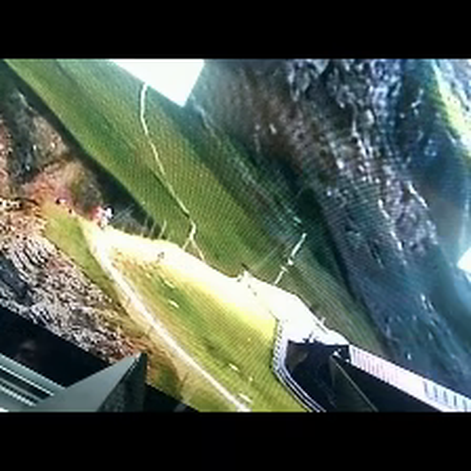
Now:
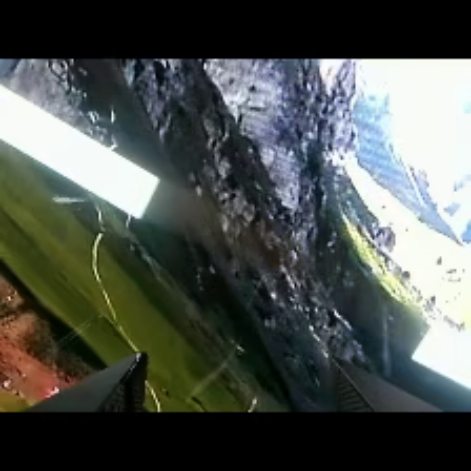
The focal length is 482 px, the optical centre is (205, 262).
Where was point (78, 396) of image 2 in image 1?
on the gripper
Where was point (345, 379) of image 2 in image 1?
on the gripper
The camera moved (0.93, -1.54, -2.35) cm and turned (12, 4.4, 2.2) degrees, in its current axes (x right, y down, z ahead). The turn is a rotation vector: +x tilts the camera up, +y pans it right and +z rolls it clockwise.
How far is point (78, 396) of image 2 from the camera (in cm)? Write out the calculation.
Match in image 1: it moves with the camera, so can't triangulate
Depth ≈ 14.5 cm
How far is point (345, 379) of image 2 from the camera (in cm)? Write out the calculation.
Match in image 1: it moves with the camera, so can't triangulate
Depth ≈ 17.2 cm
